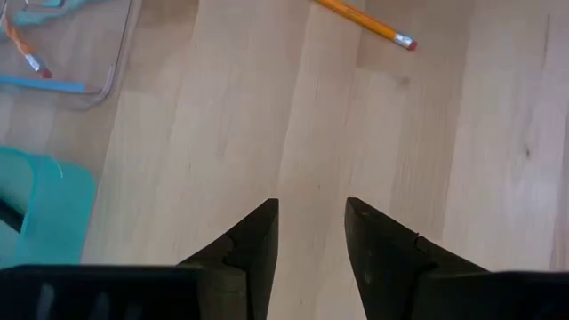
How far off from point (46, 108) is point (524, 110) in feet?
1.305

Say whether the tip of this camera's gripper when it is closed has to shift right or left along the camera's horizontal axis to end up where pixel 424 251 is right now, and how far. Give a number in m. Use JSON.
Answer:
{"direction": "right", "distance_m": 0.022}

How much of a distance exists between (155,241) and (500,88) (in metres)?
0.314

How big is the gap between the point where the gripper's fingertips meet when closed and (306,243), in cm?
12.7

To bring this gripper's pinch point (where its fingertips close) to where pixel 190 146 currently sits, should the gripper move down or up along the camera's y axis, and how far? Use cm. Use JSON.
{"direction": "up", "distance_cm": 3.3}

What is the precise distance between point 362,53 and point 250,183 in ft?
0.472

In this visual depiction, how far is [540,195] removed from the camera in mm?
239

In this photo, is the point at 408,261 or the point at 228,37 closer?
the point at 408,261

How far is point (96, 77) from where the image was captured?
23.3 cm

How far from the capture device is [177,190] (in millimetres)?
228

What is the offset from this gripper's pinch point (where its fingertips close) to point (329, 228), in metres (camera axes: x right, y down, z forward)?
(0.024, 0.033, 0.120)

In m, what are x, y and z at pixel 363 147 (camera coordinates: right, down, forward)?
(0.062, -0.013, 0.236)

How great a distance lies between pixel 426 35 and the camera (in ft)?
0.808

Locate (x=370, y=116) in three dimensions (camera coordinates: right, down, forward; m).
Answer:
(0.069, -0.038, 0.239)

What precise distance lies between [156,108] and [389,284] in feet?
0.728

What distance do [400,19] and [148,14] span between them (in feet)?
0.703

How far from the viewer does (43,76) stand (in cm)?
23.1

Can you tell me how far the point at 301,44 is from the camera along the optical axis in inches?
9.52

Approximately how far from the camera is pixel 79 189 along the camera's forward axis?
207 millimetres

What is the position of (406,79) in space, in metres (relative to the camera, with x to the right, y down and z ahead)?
(0.101, -0.071, 0.243)

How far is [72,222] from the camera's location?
0.669 ft

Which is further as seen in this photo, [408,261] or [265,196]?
[265,196]

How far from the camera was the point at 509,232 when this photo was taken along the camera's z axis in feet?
0.771

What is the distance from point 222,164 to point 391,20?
189 millimetres
